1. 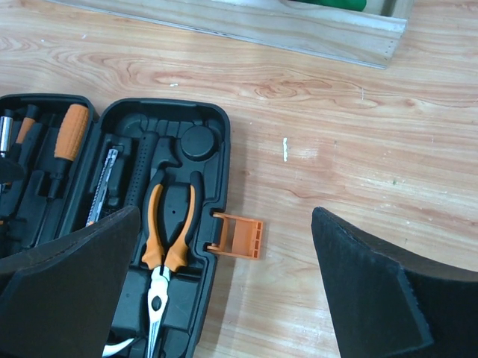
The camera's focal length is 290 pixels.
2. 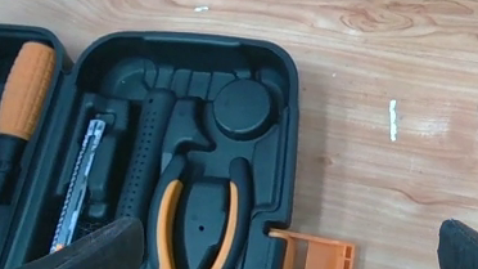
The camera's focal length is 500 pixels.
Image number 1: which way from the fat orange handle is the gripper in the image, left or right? right
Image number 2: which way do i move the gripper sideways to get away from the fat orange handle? right
